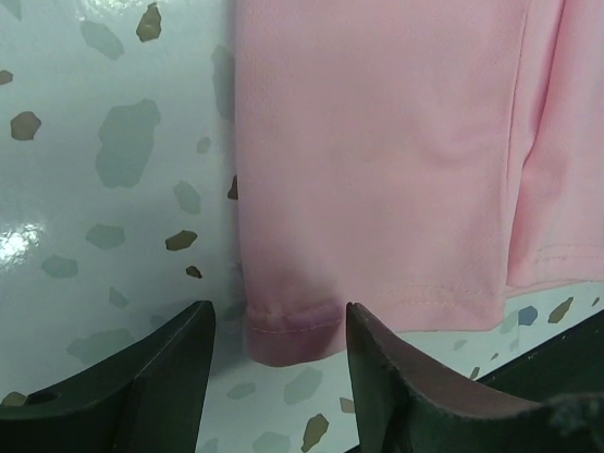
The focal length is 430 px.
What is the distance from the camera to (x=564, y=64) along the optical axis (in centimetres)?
18.0

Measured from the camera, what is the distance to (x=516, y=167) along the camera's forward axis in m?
0.184

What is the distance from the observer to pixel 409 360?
0.090 metres

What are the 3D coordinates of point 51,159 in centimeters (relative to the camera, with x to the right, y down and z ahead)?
(-7.0, -1.9, 11.9)

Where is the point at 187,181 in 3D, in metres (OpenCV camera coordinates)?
(-0.036, -0.014, 0.135)

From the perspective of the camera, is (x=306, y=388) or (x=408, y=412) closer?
(x=408, y=412)

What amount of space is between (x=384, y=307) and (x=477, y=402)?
0.107 m

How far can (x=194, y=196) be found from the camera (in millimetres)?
137

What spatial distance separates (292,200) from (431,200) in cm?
6.1

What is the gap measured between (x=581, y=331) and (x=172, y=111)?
0.827 ft

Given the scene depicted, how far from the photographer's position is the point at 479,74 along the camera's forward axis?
16.6 centimetres

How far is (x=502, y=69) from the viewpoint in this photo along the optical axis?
16.9cm

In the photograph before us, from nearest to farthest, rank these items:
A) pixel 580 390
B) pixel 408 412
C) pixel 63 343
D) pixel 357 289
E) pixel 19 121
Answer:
pixel 408 412 < pixel 19 121 < pixel 63 343 < pixel 357 289 < pixel 580 390

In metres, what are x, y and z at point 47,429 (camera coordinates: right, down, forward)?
(-0.029, 0.023, 0.047)

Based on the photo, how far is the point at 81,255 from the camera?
12.9 centimetres

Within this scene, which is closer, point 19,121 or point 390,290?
point 19,121

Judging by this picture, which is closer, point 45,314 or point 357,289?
point 45,314

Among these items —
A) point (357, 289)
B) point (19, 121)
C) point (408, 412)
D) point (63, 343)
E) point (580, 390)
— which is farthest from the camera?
point (580, 390)

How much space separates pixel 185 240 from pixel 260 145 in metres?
0.040

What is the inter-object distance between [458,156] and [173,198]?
0.113 metres

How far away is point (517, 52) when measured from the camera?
0.555 ft

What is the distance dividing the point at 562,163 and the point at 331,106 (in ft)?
0.399

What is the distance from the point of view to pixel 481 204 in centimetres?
18.0
